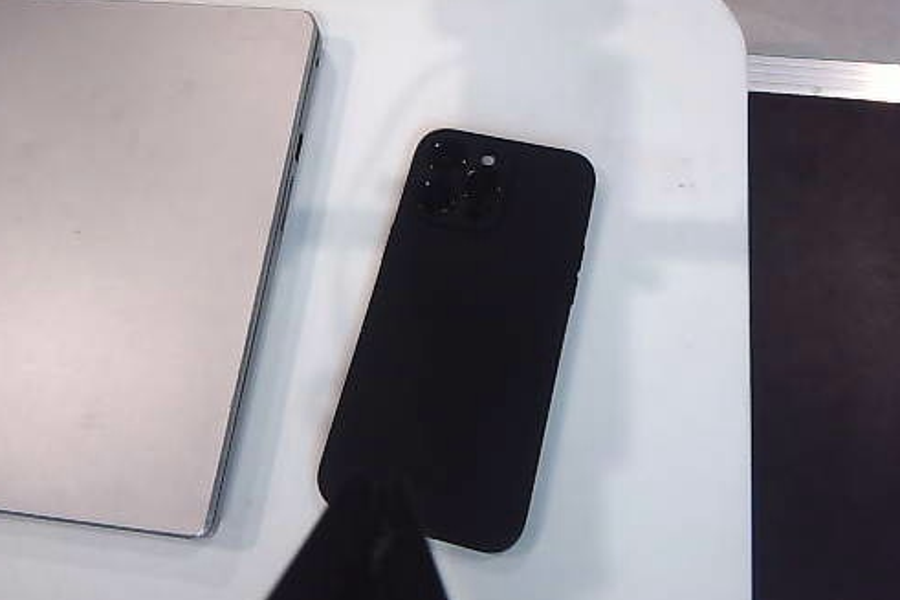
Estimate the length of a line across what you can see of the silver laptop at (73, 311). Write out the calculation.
Physical size ≈ 23.0 cm
Edge pixels: (63, 517), (90, 1)
Apparent size = √((90 − 63)² + (517 − 1)²) = 517 px
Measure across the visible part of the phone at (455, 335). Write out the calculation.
Physical size ≈ 7.9 cm
Edge pixels: (365, 316), (560, 358)
Apparent size = √((560 − 365)² + (358 − 316)²) = 199 px
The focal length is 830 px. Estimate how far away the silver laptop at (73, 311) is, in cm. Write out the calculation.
Distance = focal length × physical size ÷ apparent size = 830 × 23.0 ÷ 517 = 36.9 cm
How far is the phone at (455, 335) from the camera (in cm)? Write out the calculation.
Distance = focal length × physical size ÷ apparent size = 830 × 7.9 ÷ 199 = 32.9 cm
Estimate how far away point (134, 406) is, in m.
0.32
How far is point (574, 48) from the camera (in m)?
0.39
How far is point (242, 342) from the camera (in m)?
0.33
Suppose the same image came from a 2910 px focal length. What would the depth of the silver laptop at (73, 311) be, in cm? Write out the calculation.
Distance = focal length × physical size ÷ apparent size = 2910 × 23.0 ÷ 517 = 129.5 cm
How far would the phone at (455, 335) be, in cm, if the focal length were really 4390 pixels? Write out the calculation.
Distance = focal length × physical size ÷ apparent size = 4390 × 7.9 ÷ 199 = 174.3 cm
